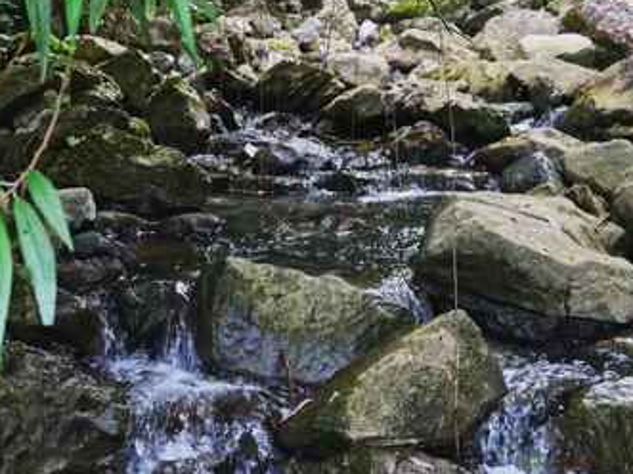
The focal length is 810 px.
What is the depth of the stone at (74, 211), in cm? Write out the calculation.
Edge pixels: (65, 188), (78, 228)
Actual size ~ 29.7 cm
Apparent size = sqrt((78 - 65)**2 + (228 - 188)**2) = 42 px
Depth = focal length * actual size / apparent size = 810 * 29.7 / 42 = 572.8 cm
